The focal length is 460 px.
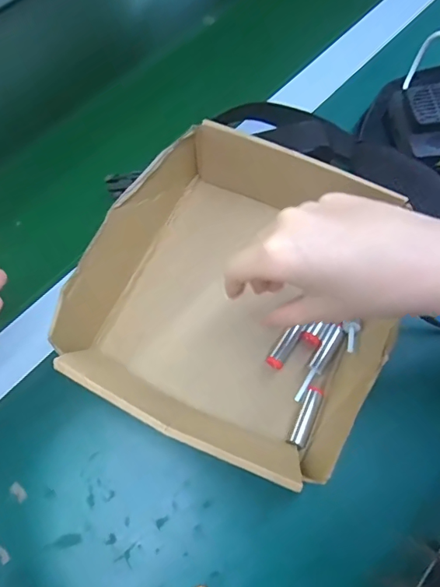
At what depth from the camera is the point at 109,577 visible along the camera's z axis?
11.86 inches

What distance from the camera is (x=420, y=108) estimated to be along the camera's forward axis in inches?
15.86

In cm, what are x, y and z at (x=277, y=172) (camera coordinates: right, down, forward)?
(4.6, -9.7, 37.5)

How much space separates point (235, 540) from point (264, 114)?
359 millimetres

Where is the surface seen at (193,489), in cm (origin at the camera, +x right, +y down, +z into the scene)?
(-1.9, 13.8, 32.8)

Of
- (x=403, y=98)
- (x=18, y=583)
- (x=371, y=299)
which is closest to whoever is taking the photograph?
(x=371, y=299)

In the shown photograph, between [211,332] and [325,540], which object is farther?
[211,332]

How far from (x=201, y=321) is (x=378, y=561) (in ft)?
0.692

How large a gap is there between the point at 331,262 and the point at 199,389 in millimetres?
171

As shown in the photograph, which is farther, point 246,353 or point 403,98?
point 403,98

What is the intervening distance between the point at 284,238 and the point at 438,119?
0.247 metres

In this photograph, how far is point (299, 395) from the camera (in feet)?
1.137

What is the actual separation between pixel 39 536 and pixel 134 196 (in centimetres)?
24.7

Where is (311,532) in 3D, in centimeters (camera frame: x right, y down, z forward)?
(6.4, 16.6, 32.4)

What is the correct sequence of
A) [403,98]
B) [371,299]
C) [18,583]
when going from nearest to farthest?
[371,299]
[18,583]
[403,98]

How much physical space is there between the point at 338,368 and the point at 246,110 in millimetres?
257

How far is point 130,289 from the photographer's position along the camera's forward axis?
0.375 meters

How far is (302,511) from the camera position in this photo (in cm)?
32.9

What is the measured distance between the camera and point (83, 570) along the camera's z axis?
11.94 inches

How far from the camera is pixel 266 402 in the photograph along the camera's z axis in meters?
0.355

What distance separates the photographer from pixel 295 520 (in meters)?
0.327

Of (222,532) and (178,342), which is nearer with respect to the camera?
(222,532)

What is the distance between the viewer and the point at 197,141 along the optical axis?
0.382 m
